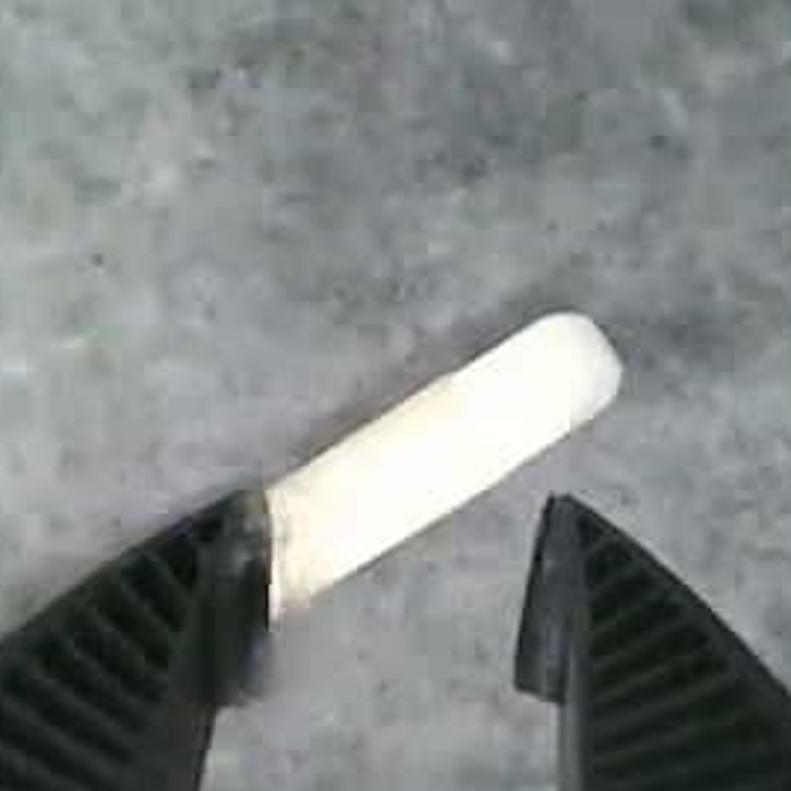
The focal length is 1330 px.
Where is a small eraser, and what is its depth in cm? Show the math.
Pixel: (491, 414)
Opposite edges: (396, 406), (459, 505)
Size in pixels = √((459 - 396)² + (505 - 406)²) = 117 px
Actual size ≈ 1.3 cm
Depth = focal length × actual size / size in pixels = 1330 × 1.3 / 117 = 14.8 cm
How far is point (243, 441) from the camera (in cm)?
14.7
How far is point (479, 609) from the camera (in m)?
0.15
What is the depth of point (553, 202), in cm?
13.6
